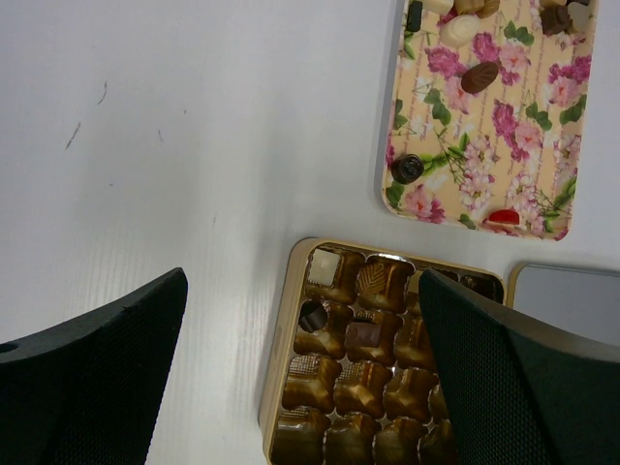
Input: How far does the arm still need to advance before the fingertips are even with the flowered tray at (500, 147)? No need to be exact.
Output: 0.23 metres.
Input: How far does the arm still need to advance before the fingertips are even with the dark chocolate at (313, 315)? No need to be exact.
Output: 0.07 metres.
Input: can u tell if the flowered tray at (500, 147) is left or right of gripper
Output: Right.
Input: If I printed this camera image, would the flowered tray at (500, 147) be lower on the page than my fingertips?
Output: No.
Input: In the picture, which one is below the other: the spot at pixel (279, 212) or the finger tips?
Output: The finger tips.
